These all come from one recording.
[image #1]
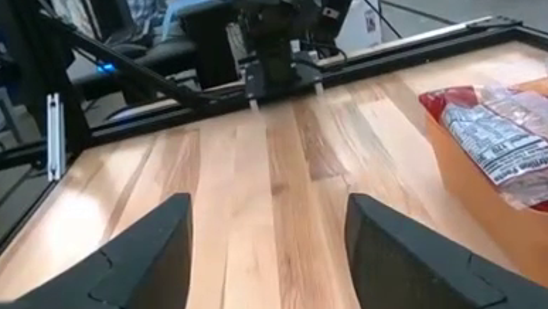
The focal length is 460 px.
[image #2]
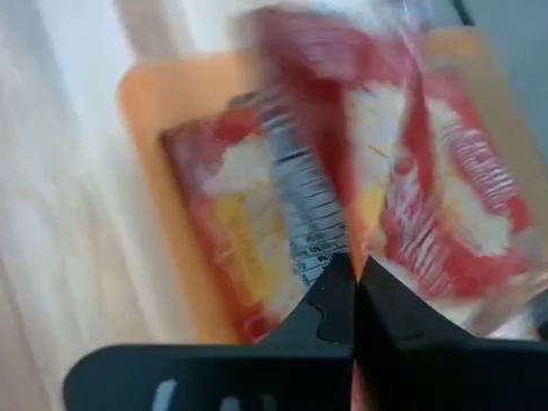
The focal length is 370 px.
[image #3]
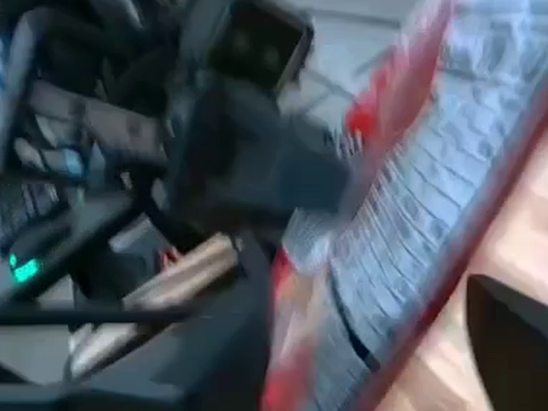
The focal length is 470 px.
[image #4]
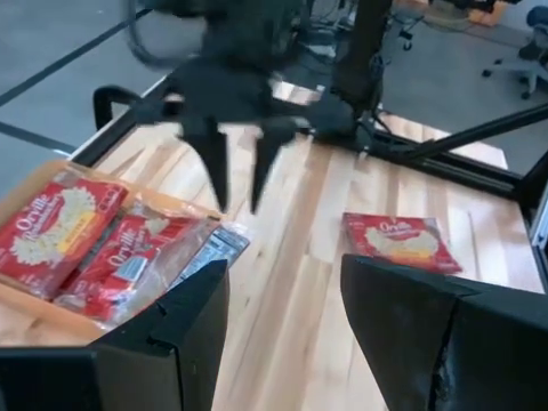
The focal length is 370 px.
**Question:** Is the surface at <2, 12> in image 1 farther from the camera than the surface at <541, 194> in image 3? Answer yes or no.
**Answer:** yes

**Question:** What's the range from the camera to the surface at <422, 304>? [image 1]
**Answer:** ~75 mm

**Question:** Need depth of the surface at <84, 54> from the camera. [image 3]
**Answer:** ~192 mm

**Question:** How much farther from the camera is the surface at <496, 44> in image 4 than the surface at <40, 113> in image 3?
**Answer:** 4647 mm

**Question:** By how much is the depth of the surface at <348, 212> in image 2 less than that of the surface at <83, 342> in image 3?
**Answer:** 618 mm

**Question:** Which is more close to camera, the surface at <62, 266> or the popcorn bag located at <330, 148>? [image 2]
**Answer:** the popcorn bag located at <330, 148>

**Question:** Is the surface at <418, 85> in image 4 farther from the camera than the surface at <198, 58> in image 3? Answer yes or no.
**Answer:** yes

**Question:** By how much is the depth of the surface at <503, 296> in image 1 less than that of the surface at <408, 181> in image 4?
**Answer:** 693 mm

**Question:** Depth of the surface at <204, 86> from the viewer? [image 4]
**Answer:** ~289 mm

